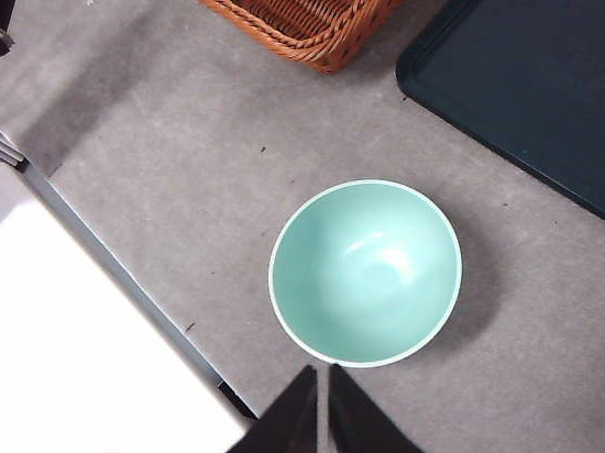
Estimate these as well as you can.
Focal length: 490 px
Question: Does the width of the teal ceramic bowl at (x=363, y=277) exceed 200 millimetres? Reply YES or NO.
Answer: NO

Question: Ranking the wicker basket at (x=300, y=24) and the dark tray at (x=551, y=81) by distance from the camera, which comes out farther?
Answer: That would be the wicker basket.

